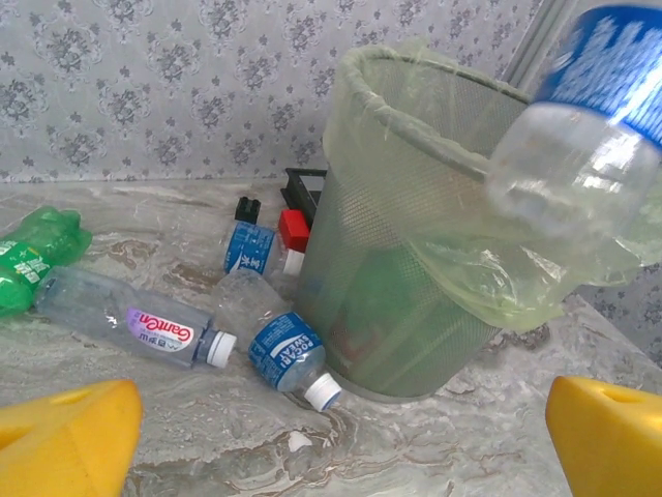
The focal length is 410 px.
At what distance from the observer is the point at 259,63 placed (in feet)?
1.911

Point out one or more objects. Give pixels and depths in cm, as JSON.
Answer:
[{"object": "bin", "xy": [414, 259], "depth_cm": 29.9}, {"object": "small white scrap", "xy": [297, 442], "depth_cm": 36.9}]

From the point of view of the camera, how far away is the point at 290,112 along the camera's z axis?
2.168ft

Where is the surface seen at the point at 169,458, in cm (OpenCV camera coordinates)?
(-13.7, 17.1, 32.9)

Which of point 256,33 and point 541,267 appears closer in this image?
point 541,267

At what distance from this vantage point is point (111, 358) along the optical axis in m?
0.375

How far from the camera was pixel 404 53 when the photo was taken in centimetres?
40.8

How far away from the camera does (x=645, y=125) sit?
0.579 feet

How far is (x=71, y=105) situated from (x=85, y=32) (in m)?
0.091

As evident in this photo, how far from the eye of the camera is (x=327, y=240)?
0.373 metres

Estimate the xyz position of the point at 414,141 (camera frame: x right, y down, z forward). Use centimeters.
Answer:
(4.7, -6.5, 24.5)

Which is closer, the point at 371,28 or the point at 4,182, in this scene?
the point at 4,182

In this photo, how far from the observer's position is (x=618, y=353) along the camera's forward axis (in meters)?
0.616

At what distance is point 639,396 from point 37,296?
435 millimetres

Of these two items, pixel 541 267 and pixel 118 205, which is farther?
pixel 118 205

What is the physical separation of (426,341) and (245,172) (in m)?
0.466

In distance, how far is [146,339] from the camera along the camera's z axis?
1.171ft

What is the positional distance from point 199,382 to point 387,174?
267mm
